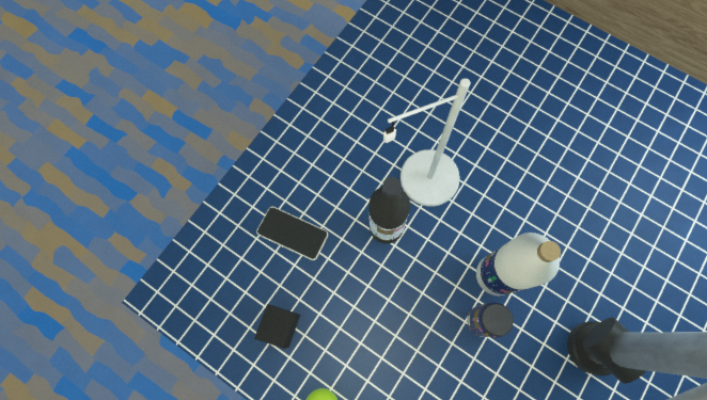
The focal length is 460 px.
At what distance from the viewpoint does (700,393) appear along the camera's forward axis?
0.473m

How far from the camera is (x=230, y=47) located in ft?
6.150

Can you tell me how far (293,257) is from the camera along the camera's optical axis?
39.38 inches

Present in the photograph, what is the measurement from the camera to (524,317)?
94.5cm

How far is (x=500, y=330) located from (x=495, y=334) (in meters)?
0.013

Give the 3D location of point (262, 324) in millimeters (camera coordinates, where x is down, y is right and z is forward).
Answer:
(245, -179, 905)

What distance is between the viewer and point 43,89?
1854 mm

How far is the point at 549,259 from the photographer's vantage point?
669 mm

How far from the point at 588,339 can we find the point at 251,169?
30.96 inches

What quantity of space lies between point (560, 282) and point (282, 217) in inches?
24.32

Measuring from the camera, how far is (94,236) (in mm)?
1677

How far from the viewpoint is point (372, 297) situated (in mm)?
970

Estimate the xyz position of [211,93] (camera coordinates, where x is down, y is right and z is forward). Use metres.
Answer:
(-0.423, -0.560, 1.819)

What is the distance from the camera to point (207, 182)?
171.6 centimetres

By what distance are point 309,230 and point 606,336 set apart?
610 mm

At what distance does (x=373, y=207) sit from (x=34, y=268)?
1448 millimetres

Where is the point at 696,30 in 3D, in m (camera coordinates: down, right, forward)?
(-0.377, 0.763, 0.977)

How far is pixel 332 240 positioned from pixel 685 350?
25.52 inches
